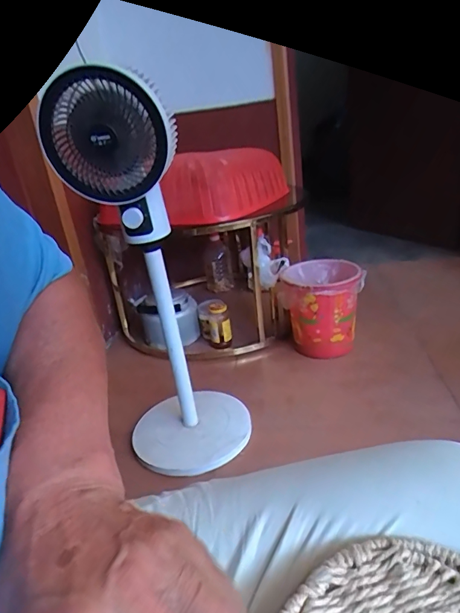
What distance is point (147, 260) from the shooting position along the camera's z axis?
92.6 cm

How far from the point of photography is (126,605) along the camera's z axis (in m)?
0.169

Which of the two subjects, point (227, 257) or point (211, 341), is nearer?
point (211, 341)

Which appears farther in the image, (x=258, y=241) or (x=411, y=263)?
(x=411, y=263)

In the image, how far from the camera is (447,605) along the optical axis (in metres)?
0.241

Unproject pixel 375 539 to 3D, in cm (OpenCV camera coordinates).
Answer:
(9.3, 14.9, 27.7)

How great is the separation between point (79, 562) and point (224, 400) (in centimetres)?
101.5

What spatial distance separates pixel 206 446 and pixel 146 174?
656 mm

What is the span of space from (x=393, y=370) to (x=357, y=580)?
120.3 centimetres

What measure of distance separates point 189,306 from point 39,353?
3.930ft

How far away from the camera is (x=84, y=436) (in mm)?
270

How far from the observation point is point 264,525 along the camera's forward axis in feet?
1.010

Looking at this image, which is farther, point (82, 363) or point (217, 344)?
point (217, 344)

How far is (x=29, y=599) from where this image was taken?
7.05 inches

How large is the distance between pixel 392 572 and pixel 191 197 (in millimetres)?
1097

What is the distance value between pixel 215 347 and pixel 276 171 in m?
0.632

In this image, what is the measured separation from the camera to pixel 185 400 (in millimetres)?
1083

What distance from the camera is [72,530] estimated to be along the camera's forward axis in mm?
208

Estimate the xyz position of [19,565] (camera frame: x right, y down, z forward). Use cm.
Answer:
(-9.7, 11.9, 19.9)

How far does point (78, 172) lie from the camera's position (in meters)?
0.761

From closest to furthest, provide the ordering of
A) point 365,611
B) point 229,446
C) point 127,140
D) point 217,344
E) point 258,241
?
1. point 365,611
2. point 127,140
3. point 229,446
4. point 258,241
5. point 217,344

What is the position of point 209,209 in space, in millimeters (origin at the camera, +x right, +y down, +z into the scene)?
(-57, -273, 1226)

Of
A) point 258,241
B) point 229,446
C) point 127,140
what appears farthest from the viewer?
point 258,241
